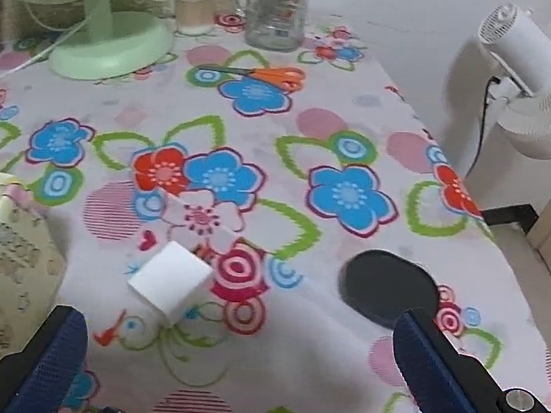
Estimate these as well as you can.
Q: Starting at the middle of the photo, does the path to the white charger cube seen at <172, 277> head away from or towards the left border?
A: Towards.
Q: If I poke the white charger cube seen at <172, 277> on its right side, will it slide toward the centre of the photo?
A: No.
